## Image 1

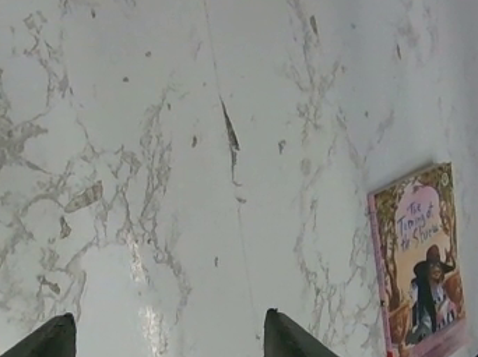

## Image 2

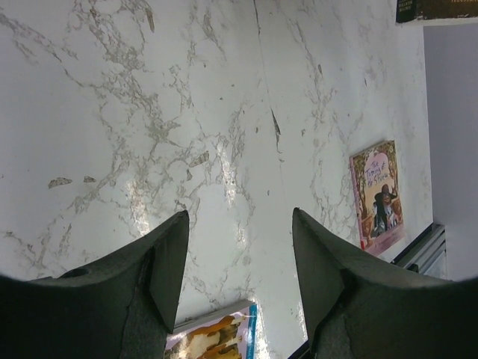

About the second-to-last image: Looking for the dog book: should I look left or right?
right

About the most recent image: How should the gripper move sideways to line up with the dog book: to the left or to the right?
right

